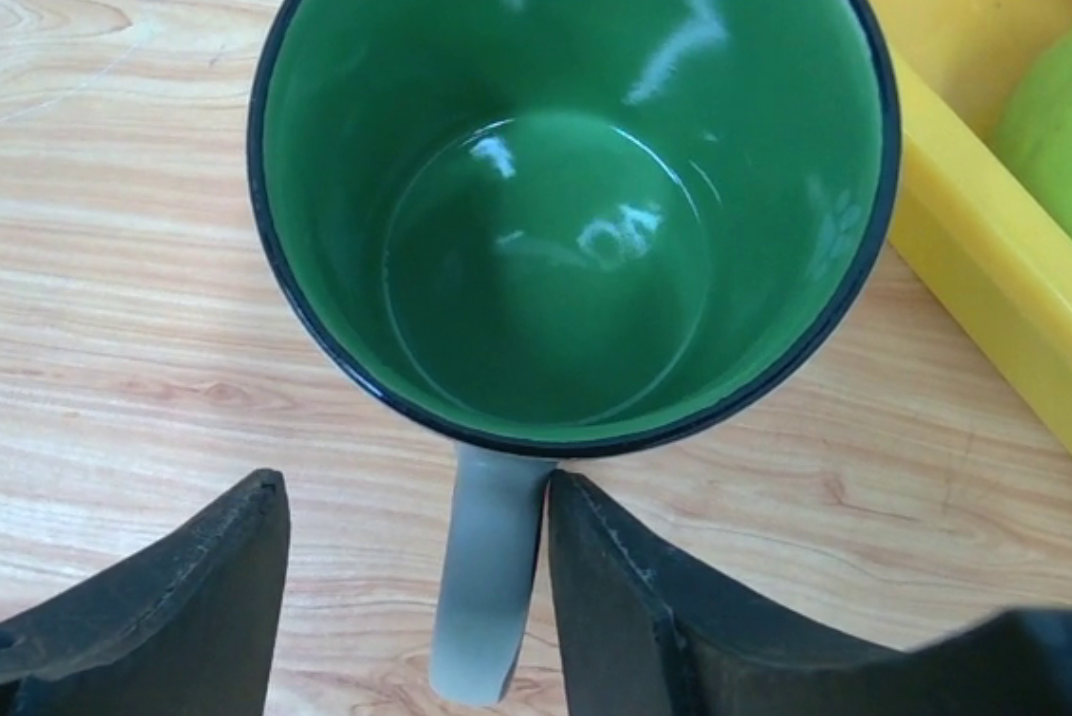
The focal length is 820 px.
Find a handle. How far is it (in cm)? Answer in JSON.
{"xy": [499, 487], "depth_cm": 14.1}
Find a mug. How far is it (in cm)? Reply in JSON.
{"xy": [573, 126], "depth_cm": 17.7}
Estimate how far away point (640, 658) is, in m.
0.086
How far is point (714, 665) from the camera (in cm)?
6.5
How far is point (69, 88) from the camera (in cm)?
25.8
